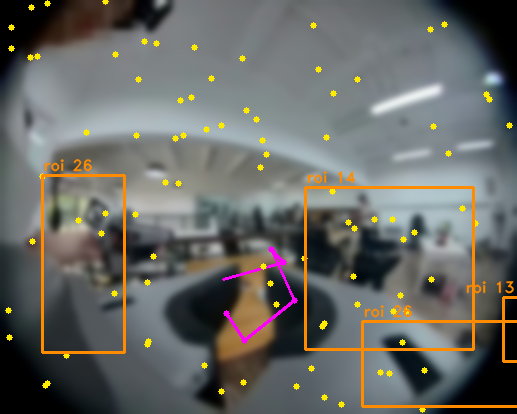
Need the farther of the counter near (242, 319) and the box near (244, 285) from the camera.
The box is the more distant one.
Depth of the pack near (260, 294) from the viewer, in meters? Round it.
It's 0.7 m away.
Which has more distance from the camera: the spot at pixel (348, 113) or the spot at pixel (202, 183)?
I think the spot at pixel (202, 183).
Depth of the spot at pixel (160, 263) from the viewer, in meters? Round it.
Somewhere near 4.8 m.
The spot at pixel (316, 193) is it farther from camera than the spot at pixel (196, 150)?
yes
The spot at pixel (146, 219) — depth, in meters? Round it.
About 5.0 m.
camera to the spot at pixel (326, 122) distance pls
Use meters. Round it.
Estimated at 2.5 m.
